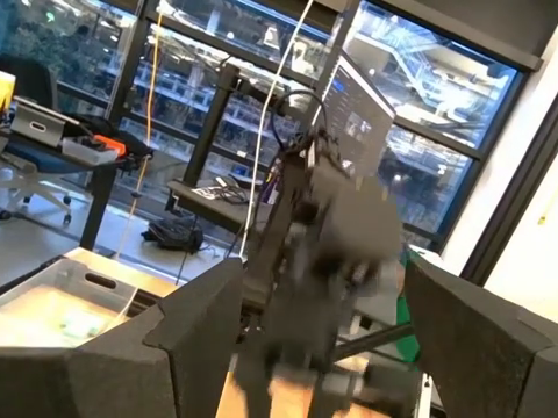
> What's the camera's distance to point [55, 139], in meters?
1.891 m
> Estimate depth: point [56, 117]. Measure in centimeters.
187.2 cm
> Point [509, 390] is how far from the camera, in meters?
0.060 m
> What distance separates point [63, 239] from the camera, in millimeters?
2787 mm
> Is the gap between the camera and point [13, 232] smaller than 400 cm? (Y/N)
Y
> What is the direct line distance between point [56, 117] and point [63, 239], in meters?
1.239 m
